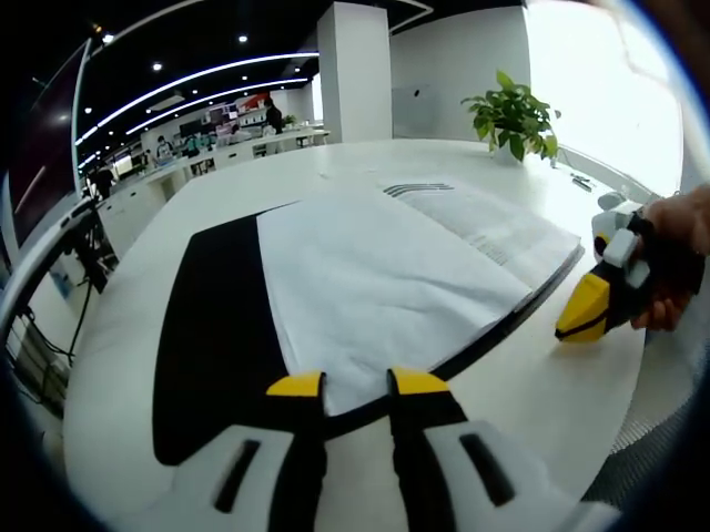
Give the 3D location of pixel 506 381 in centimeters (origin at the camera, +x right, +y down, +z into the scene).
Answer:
(9.2, 7.2, 10.9)

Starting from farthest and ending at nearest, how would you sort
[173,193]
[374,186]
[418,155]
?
1. [173,193]
2. [418,155]
3. [374,186]

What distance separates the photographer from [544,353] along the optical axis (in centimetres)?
11.8

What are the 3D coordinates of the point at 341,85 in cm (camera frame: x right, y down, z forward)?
(-19.3, -209.6, 212.4)

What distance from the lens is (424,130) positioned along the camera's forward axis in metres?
2.854

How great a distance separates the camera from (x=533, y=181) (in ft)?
1.604

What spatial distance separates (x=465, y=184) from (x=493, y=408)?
379mm

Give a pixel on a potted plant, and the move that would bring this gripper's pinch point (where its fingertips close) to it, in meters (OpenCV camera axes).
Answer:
(510, 111), offset (0.538, -0.604, 0.438)

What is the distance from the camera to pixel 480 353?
0.129 metres

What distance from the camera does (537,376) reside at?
0.347 ft

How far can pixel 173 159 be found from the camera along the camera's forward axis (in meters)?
3.663

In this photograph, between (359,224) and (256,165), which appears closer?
(359,224)

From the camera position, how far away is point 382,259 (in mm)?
204

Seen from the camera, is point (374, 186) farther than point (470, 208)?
Yes

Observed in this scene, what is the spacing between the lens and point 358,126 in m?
2.522

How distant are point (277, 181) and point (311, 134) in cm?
213.3

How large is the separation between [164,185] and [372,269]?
2.999m

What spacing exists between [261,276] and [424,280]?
14.4cm
